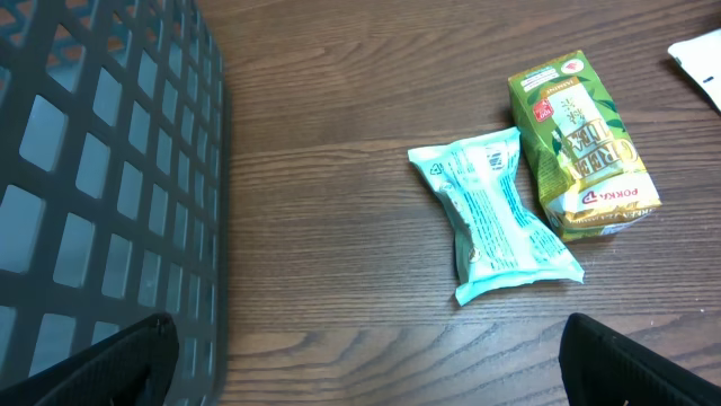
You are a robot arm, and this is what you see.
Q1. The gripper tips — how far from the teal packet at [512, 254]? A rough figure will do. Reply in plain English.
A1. Roughly 173 mm.

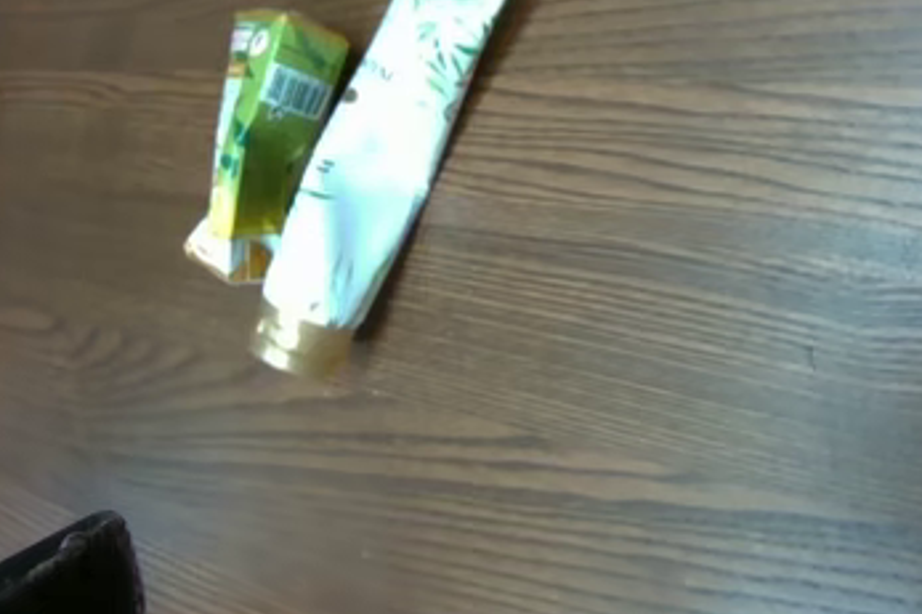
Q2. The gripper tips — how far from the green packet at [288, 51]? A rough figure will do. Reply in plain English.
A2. Roughly 365 mm.

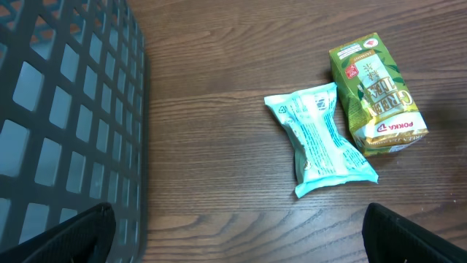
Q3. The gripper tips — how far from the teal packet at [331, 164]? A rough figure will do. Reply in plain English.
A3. Roughly 173 mm.

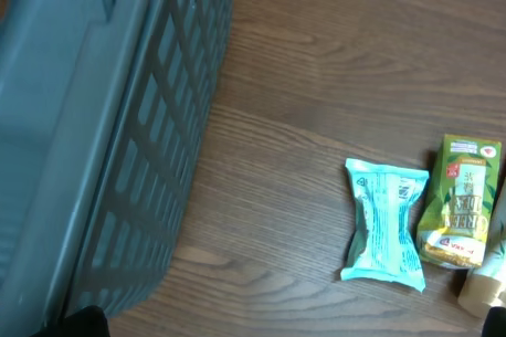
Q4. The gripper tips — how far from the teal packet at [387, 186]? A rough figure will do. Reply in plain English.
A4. Roughly 295 mm.

